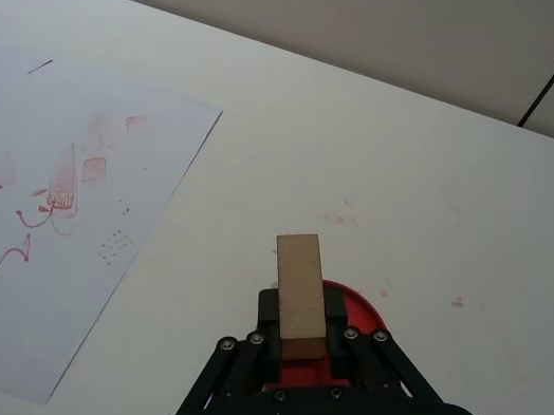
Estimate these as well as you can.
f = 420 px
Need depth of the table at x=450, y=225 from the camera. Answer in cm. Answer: about 25.9 centimeters
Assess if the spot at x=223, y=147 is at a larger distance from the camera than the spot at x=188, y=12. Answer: no
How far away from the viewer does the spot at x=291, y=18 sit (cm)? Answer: about 37.0 centimeters
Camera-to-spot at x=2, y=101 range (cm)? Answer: about 25.0 centimeters
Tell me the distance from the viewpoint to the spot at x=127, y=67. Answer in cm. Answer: about 28.0 centimeters
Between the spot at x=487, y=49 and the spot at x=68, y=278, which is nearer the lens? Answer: the spot at x=68, y=278
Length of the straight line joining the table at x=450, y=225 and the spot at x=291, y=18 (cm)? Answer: about 23.5 centimeters
